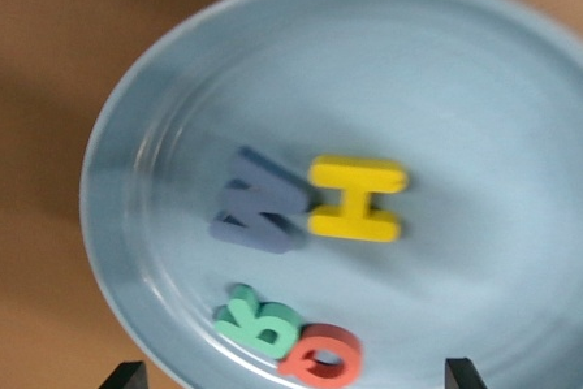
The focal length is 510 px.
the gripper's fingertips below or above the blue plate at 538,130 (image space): below
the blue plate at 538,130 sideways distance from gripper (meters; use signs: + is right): +0.076
